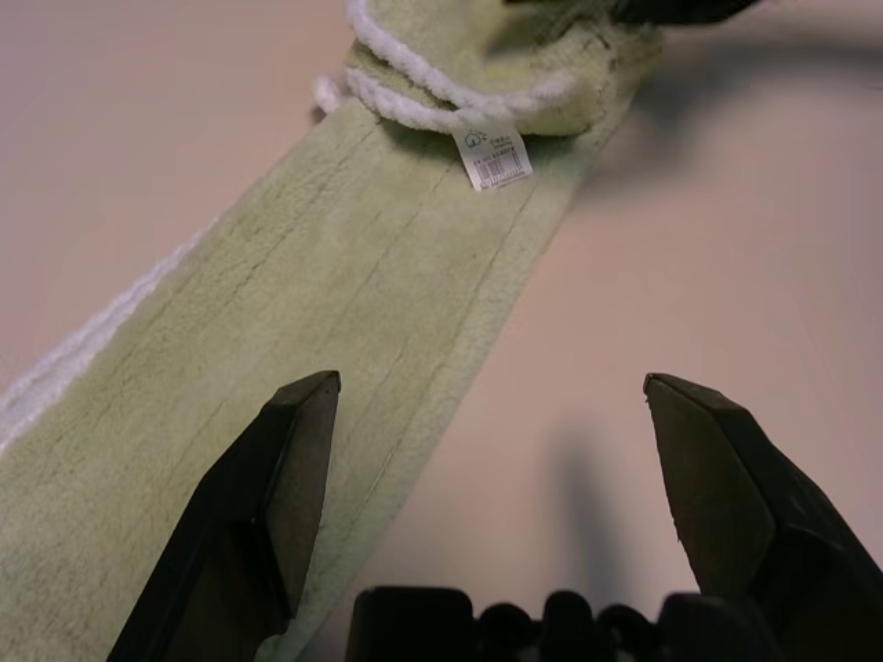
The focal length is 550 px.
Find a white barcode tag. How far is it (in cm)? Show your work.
Location: (491, 151)
Edge pixels: (464, 163), (523, 142)
Size in the image = √((523 - 464)² + (163 - 142)²) = 63 px
Actual size ≈ 2.5 cm
Depth = focal length · actual size / size in the image = 550 · 2.5 / 63 = 21.8 cm
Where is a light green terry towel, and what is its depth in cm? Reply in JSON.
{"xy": [363, 265], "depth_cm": 18.6}
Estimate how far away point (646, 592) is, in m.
0.133
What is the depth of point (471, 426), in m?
0.157
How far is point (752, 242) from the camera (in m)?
0.202
